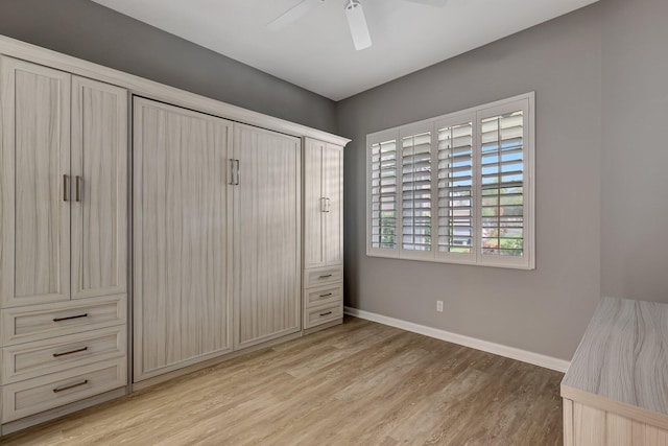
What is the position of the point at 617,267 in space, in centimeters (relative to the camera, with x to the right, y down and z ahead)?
(204, 32, 231)

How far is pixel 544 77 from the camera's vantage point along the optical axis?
2.66m

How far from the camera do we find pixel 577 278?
8.23ft

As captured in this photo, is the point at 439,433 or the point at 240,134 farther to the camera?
the point at 240,134

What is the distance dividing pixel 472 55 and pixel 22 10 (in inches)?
140

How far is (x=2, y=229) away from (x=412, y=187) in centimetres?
322

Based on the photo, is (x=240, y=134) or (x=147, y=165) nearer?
(x=147, y=165)

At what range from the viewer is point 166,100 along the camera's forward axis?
7.93 ft

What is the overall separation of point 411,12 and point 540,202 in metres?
1.85

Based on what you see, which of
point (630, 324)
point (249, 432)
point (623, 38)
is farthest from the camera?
point (623, 38)

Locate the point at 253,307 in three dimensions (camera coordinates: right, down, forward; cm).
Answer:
(-74, 78, 295)

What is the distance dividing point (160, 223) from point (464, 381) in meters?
2.58

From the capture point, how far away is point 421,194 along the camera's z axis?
11.2 feet

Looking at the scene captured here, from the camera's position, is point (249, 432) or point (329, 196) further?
point (329, 196)

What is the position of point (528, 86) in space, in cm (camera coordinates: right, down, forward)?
(166, -117, 274)

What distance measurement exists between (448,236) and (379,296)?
46.4 inches

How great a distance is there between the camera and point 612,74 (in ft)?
7.70

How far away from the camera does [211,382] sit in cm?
241

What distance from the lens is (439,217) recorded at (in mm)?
3260

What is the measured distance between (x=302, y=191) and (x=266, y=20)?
1543 mm

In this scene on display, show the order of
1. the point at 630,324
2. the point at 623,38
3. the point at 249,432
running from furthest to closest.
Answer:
the point at 623,38 > the point at 249,432 > the point at 630,324

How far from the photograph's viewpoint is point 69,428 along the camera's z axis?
1859 millimetres

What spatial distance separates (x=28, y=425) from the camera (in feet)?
6.14
